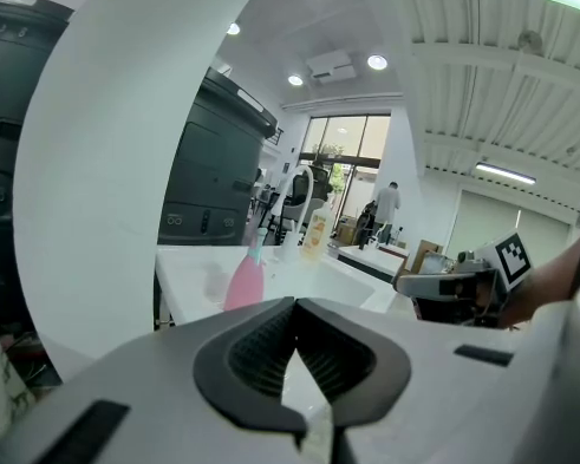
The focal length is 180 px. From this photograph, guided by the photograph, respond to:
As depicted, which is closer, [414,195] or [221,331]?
[221,331]

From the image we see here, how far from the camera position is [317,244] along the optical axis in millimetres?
777

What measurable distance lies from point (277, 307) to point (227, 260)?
0.467 m

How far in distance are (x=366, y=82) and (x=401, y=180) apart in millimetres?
3271

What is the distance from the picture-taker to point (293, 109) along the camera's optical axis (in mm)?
6085

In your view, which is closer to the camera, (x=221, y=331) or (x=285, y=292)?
(x=221, y=331)

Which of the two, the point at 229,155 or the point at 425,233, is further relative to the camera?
the point at 425,233

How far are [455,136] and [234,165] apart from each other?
385.9cm

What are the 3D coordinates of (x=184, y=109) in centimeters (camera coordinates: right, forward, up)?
(-15.1, 19.8, 17.0)

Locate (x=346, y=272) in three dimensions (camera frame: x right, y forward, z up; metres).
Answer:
(0.248, 0.763, -0.180)

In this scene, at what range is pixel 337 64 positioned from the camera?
3.644 metres

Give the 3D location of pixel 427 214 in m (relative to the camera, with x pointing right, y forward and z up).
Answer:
(3.435, 3.786, 0.384)

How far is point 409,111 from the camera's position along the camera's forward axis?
73.34 inches

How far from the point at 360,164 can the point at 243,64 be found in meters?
4.948

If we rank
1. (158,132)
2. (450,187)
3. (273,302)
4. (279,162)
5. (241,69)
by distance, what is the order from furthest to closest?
1. (279,162)
2. (241,69)
3. (450,187)
4. (158,132)
5. (273,302)

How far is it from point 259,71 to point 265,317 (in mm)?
7035

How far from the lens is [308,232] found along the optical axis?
806 millimetres

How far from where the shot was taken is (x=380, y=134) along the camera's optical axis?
182.03 inches

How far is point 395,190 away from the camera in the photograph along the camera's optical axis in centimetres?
317.3

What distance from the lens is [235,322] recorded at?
0.260 ft

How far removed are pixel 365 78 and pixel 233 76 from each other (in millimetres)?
4122

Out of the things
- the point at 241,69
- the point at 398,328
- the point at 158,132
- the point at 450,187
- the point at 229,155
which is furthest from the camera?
the point at 241,69

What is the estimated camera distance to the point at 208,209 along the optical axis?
24.17 inches
